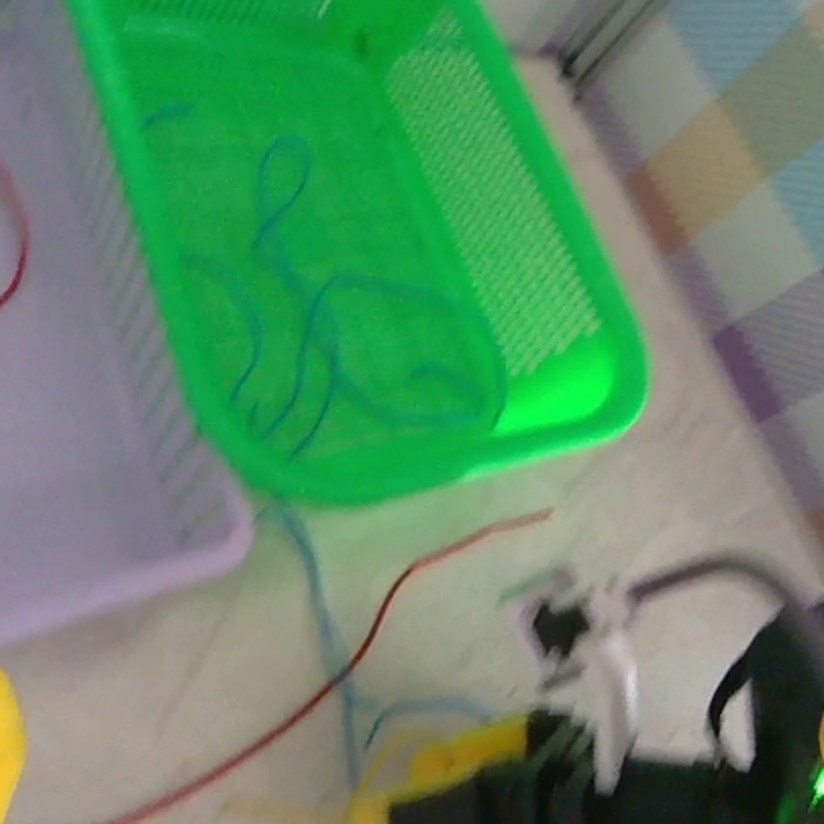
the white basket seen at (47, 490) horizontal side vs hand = left
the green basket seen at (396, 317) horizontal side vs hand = left
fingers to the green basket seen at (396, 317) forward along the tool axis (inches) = 15.8
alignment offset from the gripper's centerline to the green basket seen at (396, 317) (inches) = left by 0.4, down by 3.7
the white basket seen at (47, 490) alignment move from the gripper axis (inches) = left by 6.5, down by 4.6
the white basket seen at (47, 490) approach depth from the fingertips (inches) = 9.3
